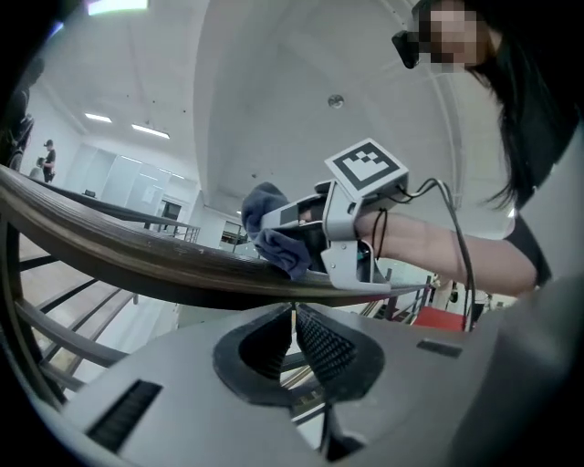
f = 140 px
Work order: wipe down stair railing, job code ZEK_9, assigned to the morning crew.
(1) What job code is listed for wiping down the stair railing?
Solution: ZEK_9
(2) In this image, which is closer: point [225, 213] or point [209, 140]? Format: JSON
Solution: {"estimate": "point [209, 140]"}
(3) how far point [209, 140] from the cloth at [274, 233]
Report lengths in centimeters. A rough figure will do. Format: JSON
Solution: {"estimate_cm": 227}
(4) Compute the depth of point [403, 250] in camera coordinates. Report lengths in centimeters. A rough figure will do. Format: JSON
Solution: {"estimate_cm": 13}
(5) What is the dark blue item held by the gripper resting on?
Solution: Railing
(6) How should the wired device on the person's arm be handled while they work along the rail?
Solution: Move it smoothly and keep its loose cables from snagging on the rail.
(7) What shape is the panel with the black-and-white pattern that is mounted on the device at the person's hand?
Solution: Flat and square
(8) Depth estimate for the cloth at [274, 233], please. Report lengths in centimeters. A rough figure will do. Format: JSON
Solution: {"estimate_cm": 18}
